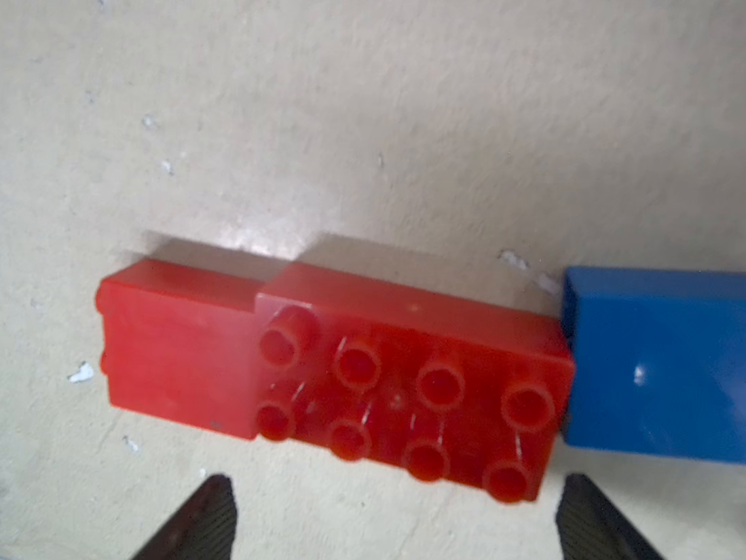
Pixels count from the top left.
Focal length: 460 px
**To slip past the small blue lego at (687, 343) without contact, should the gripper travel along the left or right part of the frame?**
Left.

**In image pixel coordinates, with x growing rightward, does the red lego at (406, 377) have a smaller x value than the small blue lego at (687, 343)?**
Yes.

